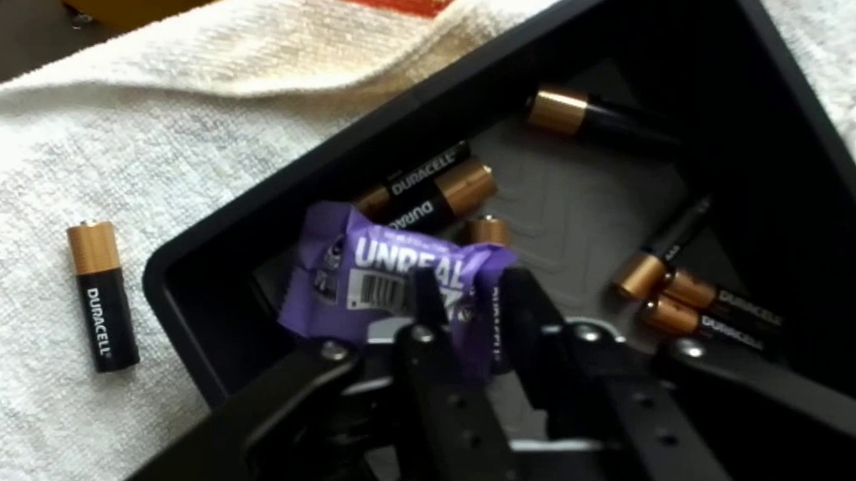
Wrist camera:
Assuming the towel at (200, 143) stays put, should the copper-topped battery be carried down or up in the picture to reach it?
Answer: up
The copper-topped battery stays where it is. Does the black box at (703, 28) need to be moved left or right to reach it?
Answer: left
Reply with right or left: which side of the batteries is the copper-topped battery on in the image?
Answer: left
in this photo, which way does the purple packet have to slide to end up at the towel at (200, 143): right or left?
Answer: left
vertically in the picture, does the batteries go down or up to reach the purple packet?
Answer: down
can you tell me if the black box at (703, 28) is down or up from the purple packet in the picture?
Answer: up
